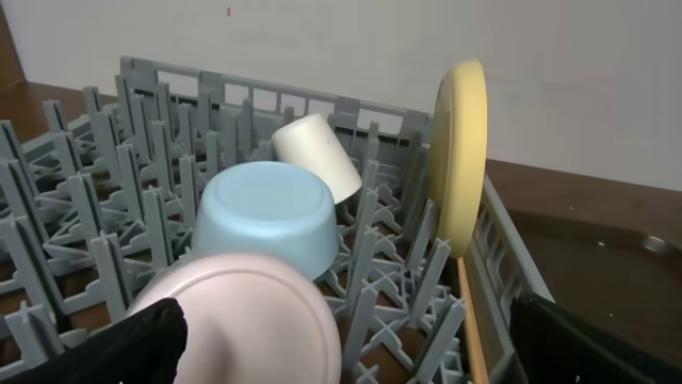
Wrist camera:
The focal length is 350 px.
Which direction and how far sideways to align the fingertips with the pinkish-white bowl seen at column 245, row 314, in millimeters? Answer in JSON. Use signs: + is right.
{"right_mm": -43}
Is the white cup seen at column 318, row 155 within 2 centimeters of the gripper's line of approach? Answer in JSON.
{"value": false}
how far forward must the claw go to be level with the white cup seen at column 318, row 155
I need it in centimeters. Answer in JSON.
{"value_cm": 24.1}
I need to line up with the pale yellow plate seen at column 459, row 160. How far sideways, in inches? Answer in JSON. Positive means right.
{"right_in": 3.3}
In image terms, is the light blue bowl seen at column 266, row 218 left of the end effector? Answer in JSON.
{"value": true}
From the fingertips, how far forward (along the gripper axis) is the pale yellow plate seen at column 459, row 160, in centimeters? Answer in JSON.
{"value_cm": 16.5}
